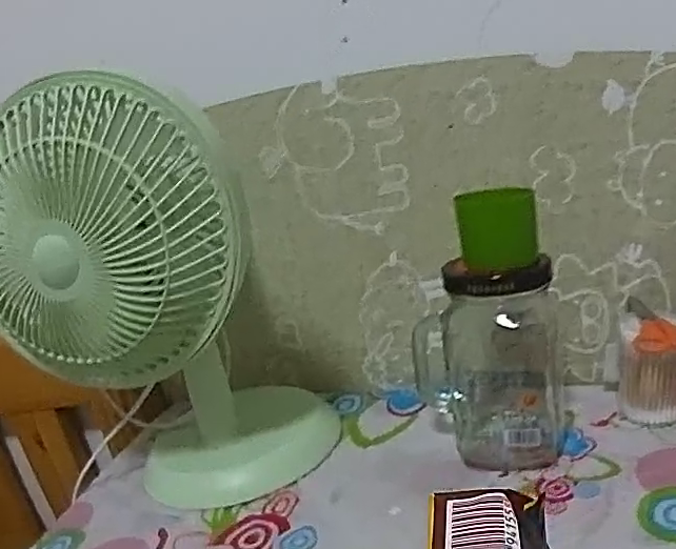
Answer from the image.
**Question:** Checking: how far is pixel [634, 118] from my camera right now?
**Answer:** Estimated at 46.1 cm.

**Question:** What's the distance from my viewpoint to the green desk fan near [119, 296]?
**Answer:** Its depth is about 37.5 cm.

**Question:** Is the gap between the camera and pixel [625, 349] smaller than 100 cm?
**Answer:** Yep.

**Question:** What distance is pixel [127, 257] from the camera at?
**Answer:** Roughly 36.8 cm.

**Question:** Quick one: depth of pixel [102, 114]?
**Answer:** Estimated at 35.6 cm.

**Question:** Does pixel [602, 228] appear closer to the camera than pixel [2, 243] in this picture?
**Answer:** Nope.

